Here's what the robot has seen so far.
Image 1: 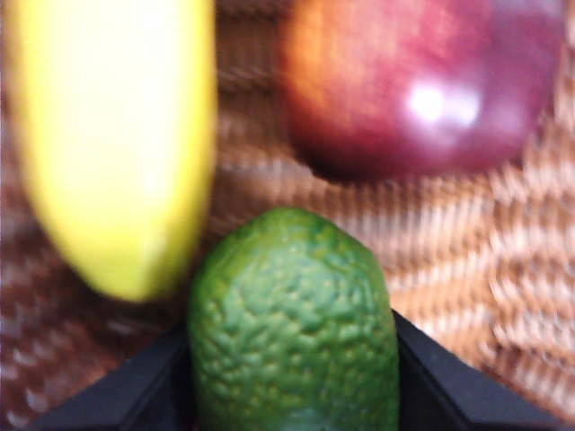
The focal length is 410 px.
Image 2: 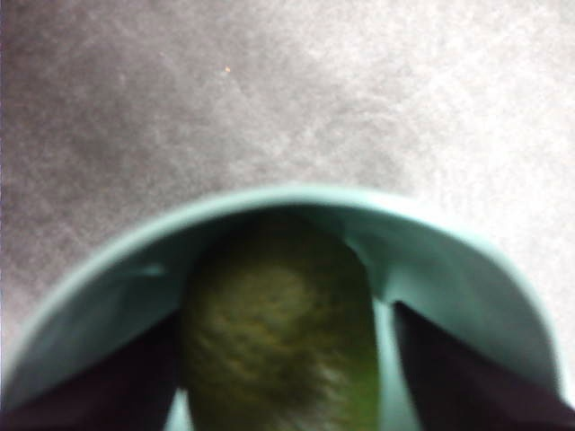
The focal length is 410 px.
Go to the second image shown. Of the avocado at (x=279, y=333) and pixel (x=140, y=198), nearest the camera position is the avocado at (x=279, y=333).
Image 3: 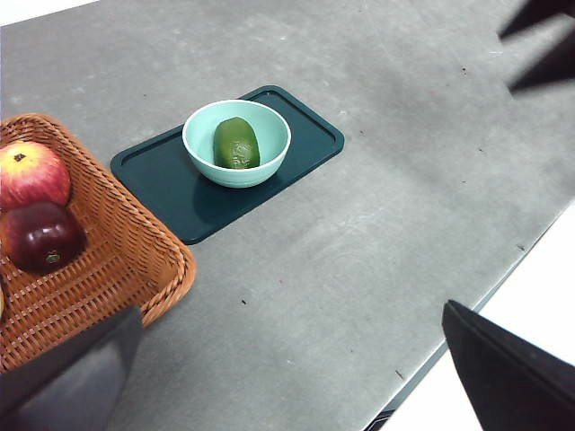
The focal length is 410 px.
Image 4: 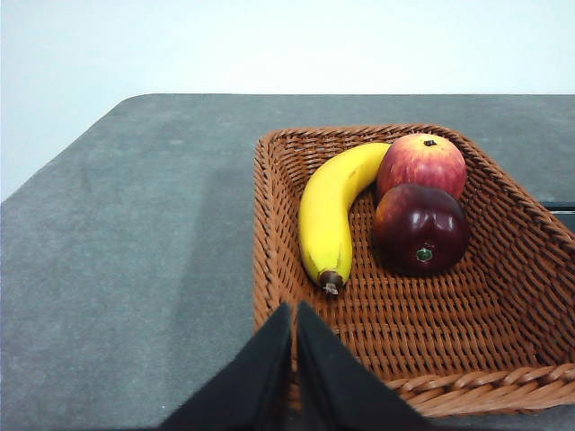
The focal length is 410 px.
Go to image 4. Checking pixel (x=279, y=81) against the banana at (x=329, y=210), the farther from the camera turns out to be pixel (x=279, y=81).
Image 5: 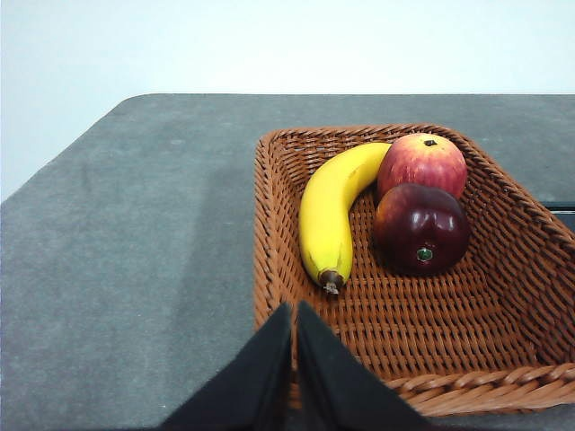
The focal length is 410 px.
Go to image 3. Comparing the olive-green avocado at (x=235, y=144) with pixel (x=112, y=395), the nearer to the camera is pixel (x=112, y=395).
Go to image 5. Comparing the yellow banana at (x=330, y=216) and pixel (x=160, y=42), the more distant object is pixel (x=160, y=42).
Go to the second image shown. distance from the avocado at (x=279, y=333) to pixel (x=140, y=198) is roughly 7 centimetres
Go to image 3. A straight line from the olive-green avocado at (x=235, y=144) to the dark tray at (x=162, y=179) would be 10 centimetres long.
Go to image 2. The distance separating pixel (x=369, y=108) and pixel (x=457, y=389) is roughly 8 centimetres.
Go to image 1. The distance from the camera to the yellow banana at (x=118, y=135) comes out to 9 centimetres.
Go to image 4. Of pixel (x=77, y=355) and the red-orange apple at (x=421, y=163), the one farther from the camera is the red-orange apple at (x=421, y=163).
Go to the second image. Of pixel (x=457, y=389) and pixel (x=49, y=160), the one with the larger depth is pixel (x=49, y=160).
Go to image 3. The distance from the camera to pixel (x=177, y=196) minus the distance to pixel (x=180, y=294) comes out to 13 centimetres.
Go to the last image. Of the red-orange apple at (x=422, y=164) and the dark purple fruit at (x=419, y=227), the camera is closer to the dark purple fruit.
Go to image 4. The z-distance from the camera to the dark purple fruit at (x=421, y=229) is 27 centimetres.
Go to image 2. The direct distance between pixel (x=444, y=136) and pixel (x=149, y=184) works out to 10 centimetres.
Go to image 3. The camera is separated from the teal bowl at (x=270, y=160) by 45 centimetres.
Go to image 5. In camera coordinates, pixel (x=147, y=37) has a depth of 65 centimetres.
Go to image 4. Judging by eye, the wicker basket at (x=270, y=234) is 25 centimetres from the camera.
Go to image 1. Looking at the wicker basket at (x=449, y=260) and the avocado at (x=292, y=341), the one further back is the wicker basket.
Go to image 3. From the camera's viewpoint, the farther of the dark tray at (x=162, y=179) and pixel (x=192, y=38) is pixel (x=192, y=38).
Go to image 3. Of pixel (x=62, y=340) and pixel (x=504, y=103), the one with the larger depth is pixel (x=504, y=103).
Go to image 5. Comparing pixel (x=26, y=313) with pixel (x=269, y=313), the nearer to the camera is pixel (x=269, y=313).
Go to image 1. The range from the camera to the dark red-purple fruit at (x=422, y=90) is 8 centimetres.
